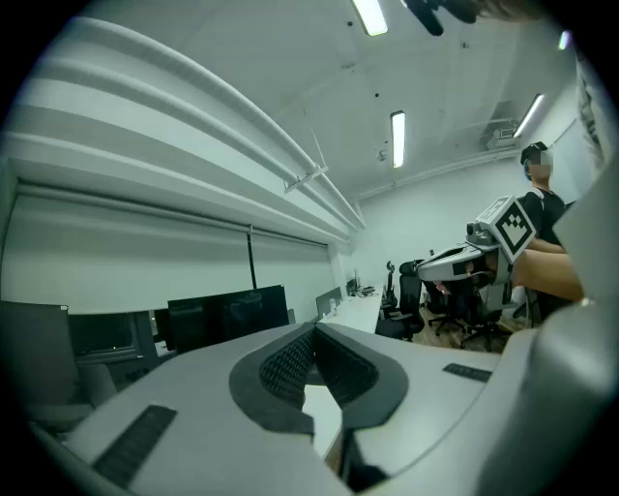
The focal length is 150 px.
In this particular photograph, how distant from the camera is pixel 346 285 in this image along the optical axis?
2646 mm

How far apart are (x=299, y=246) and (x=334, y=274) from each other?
1.052m

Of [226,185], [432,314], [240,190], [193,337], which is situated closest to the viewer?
[193,337]

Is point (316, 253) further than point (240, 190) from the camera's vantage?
Yes

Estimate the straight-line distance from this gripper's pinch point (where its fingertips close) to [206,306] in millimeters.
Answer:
604

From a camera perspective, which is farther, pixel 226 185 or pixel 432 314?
pixel 432 314

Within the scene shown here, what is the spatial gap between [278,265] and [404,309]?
5.498 feet

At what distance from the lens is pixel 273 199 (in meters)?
1.334

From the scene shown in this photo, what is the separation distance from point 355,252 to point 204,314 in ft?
10.786

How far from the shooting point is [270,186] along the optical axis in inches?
49.59

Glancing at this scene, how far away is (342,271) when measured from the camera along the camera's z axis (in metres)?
2.683

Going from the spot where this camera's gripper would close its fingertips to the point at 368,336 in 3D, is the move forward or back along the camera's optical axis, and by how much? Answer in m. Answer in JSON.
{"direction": "back", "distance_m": 0.033}

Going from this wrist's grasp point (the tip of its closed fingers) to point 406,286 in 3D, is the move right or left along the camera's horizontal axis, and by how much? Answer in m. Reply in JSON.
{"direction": "right", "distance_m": 1.248}

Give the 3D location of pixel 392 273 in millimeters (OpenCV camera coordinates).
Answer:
(1514, 448, 2566)

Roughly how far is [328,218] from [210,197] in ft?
6.020

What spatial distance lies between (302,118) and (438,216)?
3.219 metres

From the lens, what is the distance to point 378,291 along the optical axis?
2.404m

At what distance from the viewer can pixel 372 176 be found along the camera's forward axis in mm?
3160

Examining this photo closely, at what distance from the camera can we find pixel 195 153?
2.177 ft

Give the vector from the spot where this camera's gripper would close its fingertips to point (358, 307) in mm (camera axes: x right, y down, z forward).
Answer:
(559, 658, 1590)

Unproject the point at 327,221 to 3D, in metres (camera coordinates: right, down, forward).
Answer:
(0.242, -0.465, 2.330)

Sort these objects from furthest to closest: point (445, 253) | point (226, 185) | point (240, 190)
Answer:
point (240, 190), point (226, 185), point (445, 253)

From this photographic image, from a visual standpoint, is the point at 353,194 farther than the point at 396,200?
Yes

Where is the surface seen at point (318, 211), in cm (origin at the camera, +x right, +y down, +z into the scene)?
(9.3, -57.1, 212.7)

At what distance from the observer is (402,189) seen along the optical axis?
2968 mm

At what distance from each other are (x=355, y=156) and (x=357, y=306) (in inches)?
106.50

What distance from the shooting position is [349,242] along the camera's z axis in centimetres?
350.9
